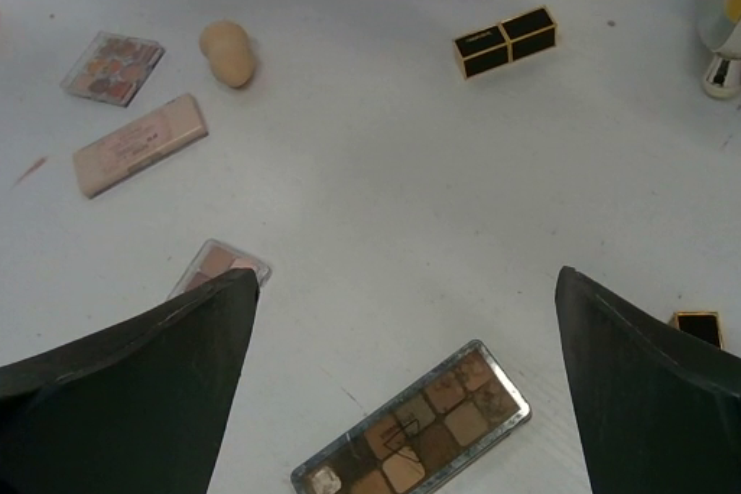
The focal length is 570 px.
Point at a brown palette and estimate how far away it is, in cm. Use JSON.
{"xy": [412, 448], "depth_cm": 30.9}
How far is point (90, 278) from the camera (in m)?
0.40
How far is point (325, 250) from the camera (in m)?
0.38
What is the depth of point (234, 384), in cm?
13.5
